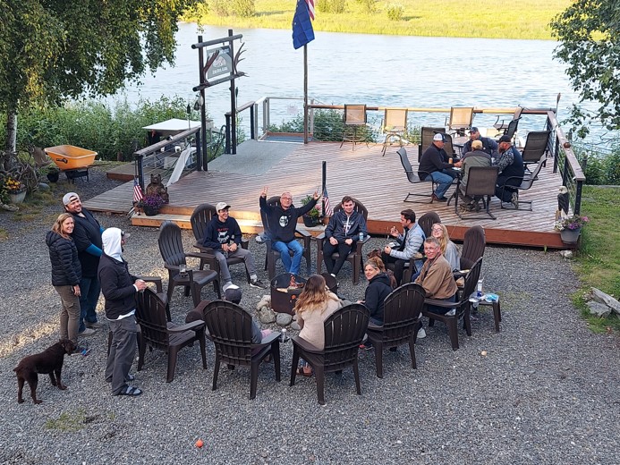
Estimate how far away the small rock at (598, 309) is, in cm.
741.4
